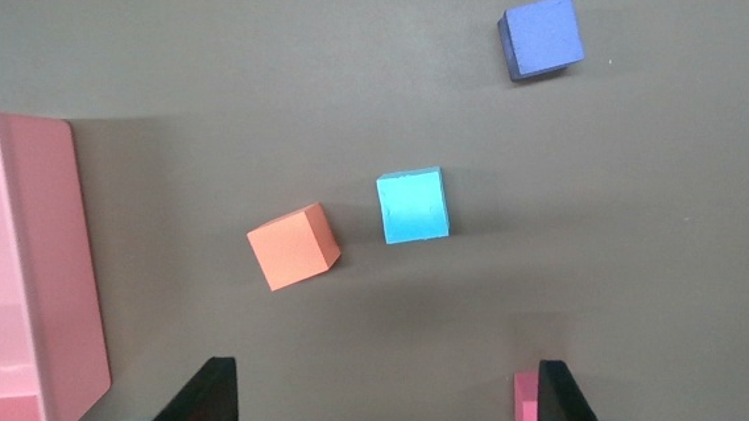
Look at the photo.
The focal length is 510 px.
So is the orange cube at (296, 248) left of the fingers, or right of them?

left

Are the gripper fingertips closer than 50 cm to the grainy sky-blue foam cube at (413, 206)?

yes

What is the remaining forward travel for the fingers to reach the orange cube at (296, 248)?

around 0.309 m

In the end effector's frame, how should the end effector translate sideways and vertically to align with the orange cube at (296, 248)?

0.107 m left, then 0.030 m down

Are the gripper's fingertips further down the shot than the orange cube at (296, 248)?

yes

